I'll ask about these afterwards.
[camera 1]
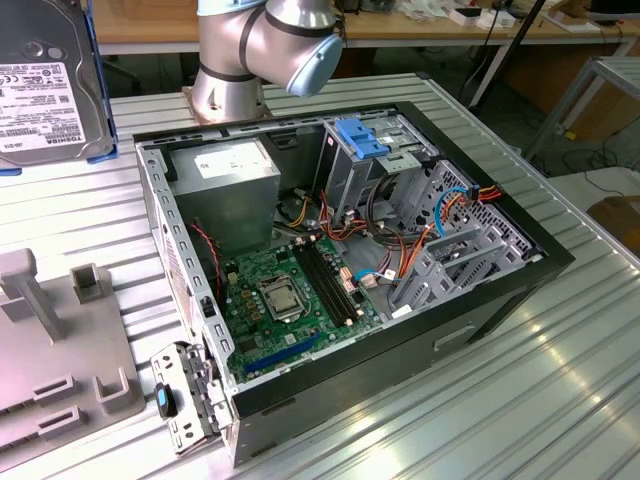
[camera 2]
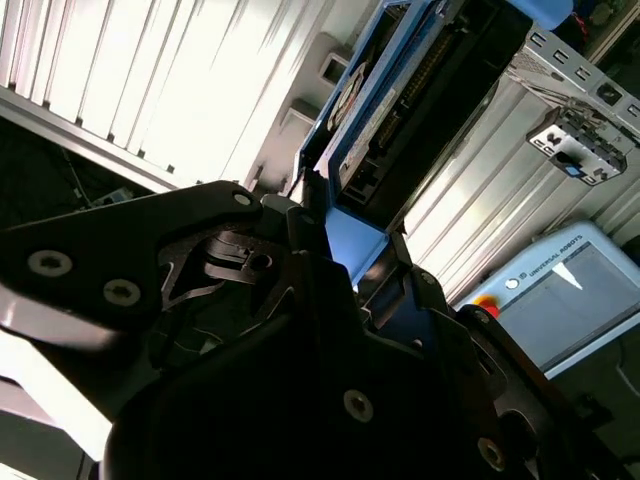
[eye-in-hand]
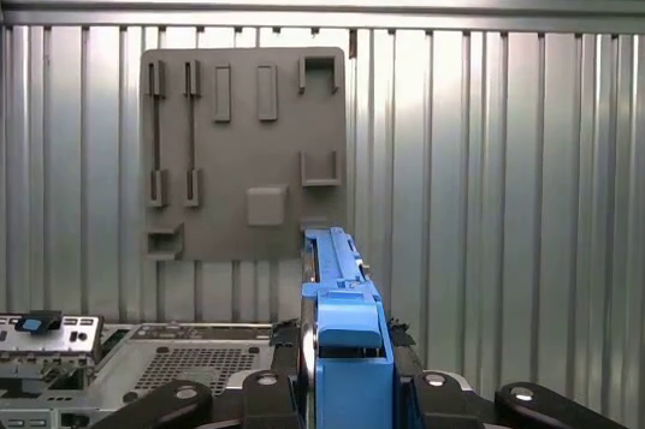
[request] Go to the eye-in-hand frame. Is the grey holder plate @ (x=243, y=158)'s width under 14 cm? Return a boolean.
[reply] false
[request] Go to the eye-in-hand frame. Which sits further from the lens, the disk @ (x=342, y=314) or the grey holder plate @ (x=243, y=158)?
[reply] the grey holder plate
